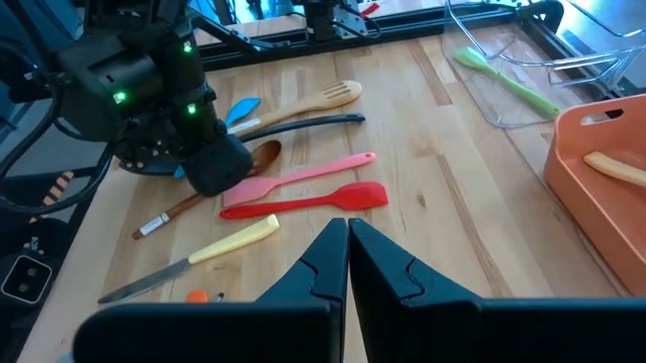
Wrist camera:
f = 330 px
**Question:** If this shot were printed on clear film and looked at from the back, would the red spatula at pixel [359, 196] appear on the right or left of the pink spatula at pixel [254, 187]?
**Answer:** left

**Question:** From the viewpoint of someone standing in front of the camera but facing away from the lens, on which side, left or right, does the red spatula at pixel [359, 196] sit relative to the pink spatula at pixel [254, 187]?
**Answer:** right

